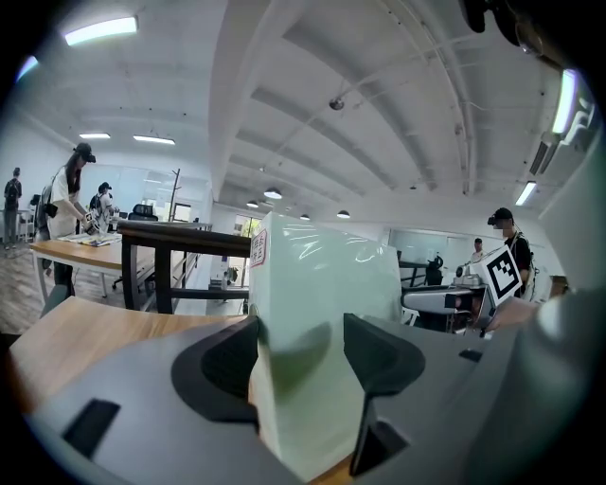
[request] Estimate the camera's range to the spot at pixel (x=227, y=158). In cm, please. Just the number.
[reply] 436.3
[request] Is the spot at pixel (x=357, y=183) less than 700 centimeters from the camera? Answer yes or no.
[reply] yes
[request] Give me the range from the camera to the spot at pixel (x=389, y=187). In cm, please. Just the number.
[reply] 502.9
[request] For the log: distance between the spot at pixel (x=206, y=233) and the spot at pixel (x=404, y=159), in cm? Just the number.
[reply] 499.2
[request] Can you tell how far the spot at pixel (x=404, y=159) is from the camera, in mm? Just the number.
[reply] 3298
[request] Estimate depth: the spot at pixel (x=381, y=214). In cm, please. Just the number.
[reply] 580.7
